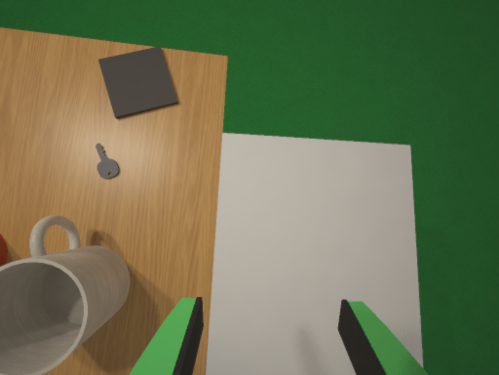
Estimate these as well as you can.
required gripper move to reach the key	0.190 metres left / 0.030 metres up / 0.209 metres forward
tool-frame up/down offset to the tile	0.131 metres up
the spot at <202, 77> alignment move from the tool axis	0.078 metres left / 0.140 metres up
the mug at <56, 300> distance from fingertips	0.296 metres
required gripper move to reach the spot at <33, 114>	0.282 metres left / 0.090 metres up / 0.225 metres forward
